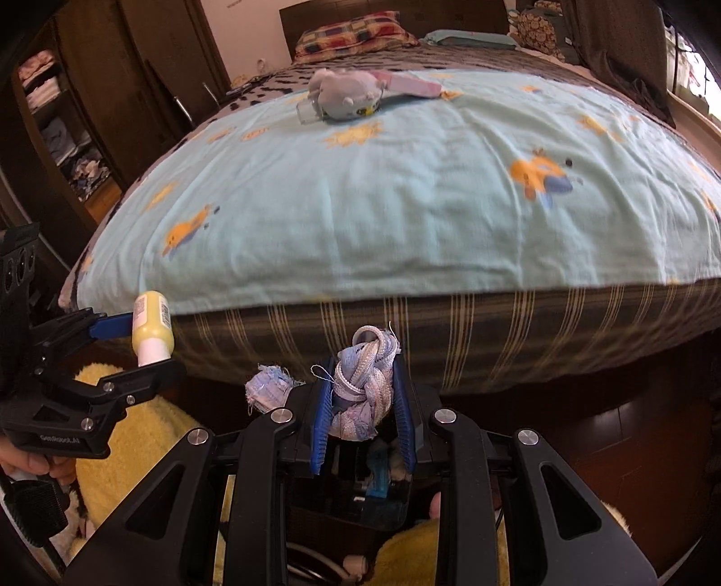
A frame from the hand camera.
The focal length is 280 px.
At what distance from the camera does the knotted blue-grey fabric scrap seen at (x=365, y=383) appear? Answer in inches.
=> Looks like 4.2 inches.
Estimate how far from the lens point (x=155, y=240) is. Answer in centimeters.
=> That's 21.9 centimeters.
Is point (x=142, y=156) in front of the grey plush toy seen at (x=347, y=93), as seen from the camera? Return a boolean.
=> false
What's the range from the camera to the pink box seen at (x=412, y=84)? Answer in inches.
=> Approximately 10.2 inches.
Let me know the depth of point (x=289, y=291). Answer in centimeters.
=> 17.4 centimeters from the camera.
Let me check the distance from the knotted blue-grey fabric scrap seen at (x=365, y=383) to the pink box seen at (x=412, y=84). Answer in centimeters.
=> They're about 33.6 centimeters apart.
